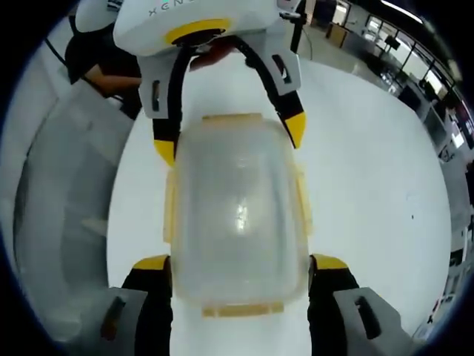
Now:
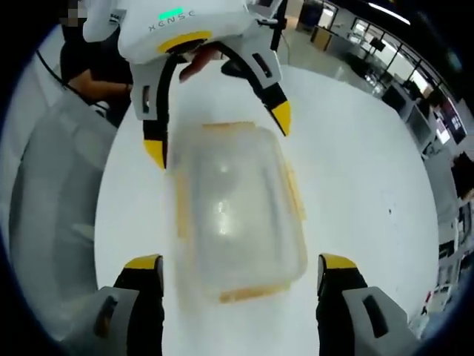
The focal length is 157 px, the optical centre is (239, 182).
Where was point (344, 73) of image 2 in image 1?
[360, 70]
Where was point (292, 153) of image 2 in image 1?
[322, 152]
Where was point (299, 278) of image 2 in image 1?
hidden
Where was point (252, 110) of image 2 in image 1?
hidden
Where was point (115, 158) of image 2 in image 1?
[130, 152]
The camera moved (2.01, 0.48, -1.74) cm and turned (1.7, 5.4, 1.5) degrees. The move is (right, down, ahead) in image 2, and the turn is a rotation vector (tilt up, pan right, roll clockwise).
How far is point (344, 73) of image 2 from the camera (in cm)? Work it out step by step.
Same point in image 1: (360, 70)
Lens distortion: too large to triangulate
Depth ≈ 217.5 cm
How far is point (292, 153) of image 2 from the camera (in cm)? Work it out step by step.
Same point in image 1: (322, 152)
Lens distortion: too large to triangulate
Depth ≈ 25.6 cm
